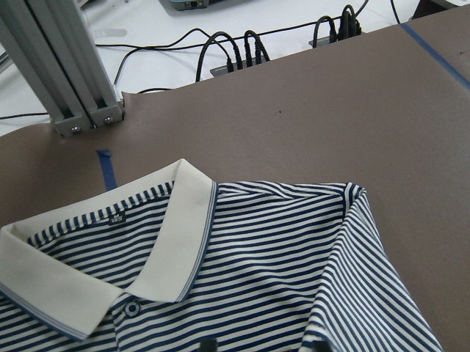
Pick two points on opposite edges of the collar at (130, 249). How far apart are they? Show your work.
Real span ≈ 16.8 cm
Opposite edges: (7, 296), (211, 219)
Span in pixels = √((211 − 7)² + (296 − 219)²) = 218 px
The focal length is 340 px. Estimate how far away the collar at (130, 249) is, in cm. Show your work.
Depth = focal length × real span / span in pixels = 340 × 16.8 / 218 = 26.2 cm
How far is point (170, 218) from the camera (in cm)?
29.1
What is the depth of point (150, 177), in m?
0.316
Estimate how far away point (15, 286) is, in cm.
26.3
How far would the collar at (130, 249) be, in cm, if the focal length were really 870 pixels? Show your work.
Depth = focal length × real span / span in pixels = 870 × 16.8 / 218 = 67.0 cm
